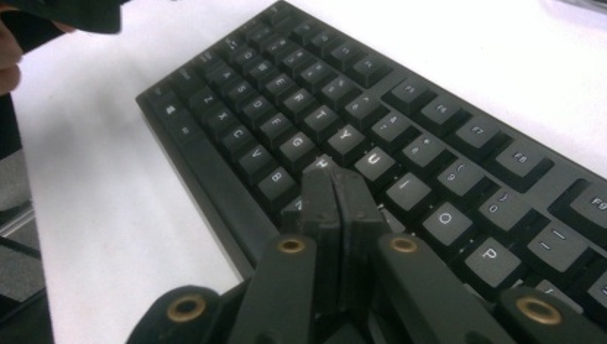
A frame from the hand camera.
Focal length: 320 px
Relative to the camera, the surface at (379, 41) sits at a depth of 0.214 metres.
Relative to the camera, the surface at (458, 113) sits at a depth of 0.142 metres.
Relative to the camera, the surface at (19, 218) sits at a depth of 1.026 metres.
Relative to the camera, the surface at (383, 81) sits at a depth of 0.166 metres.
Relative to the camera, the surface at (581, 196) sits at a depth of 0.112 metres.
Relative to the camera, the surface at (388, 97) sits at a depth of 0.158 metres.
